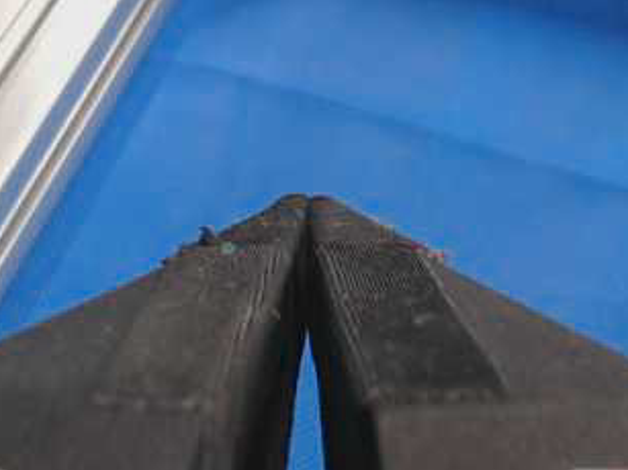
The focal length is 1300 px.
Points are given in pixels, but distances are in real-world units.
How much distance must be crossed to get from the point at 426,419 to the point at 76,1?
231mm

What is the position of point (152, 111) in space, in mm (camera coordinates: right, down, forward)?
(-38, -29, 304)

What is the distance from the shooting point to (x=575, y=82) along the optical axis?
319 millimetres

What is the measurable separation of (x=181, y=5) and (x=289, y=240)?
0.663 ft

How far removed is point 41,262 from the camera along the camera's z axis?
0.902ft

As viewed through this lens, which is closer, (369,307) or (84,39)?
(369,307)

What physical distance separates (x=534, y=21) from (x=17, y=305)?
0.15 m

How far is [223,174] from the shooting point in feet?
0.96

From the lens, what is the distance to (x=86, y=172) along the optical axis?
29.1cm

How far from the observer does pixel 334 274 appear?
0.12 metres

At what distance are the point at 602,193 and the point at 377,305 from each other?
0.669ft

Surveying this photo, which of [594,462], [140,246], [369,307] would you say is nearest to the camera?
[594,462]

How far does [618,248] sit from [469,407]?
21.9 cm

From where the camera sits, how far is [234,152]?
0.30 m

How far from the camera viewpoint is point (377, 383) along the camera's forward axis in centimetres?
8.5

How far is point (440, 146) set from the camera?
0.30 metres

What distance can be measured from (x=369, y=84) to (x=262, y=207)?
4.8cm

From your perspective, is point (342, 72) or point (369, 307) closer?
point (369, 307)

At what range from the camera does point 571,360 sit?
87mm

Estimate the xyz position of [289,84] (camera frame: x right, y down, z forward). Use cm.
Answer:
(-0.6, -3.6, 31.2)

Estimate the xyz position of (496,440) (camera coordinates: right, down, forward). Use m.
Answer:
(0.010, 0.012, 0.074)

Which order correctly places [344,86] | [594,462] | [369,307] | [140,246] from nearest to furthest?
[594,462]
[369,307]
[140,246]
[344,86]

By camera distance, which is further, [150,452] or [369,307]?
[369,307]
